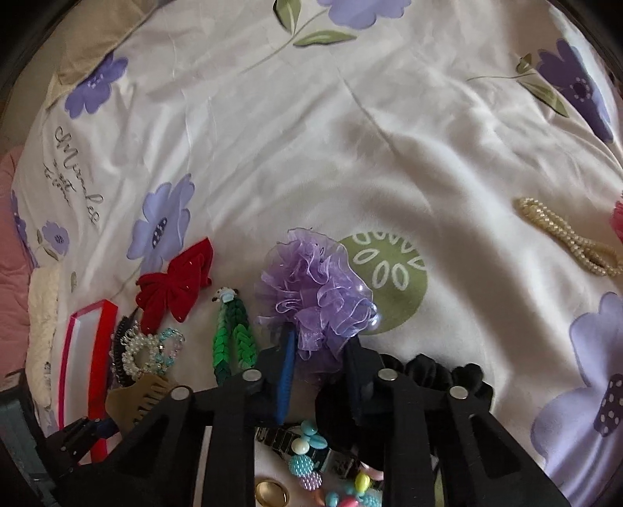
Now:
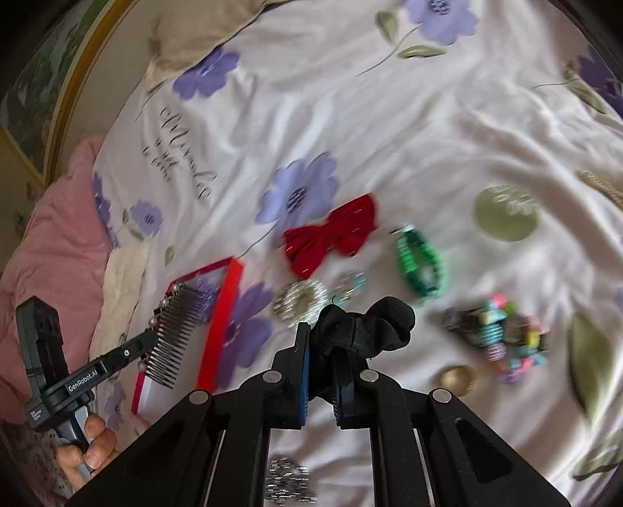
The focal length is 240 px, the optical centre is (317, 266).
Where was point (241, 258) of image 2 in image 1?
[116, 297]
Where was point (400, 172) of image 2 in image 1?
[248, 205]
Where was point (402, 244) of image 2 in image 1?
[221, 318]
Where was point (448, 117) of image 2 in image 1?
[333, 119]
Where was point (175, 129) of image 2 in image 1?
[67, 149]
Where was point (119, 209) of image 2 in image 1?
[33, 229]
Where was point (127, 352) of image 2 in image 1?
moved
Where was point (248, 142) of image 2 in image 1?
[127, 161]
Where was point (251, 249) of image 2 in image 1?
[125, 286]
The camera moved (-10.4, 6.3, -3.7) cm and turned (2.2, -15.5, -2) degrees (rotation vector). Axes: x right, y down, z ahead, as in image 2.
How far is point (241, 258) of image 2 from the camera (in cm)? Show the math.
In image 1: (116, 297)
Lens distortion: too large to triangulate
Estimated depth ≈ 38.2 cm
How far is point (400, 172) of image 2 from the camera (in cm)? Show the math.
In image 1: (248, 205)
Lens distortion: too large to triangulate
Estimated depth ≈ 26.3 cm
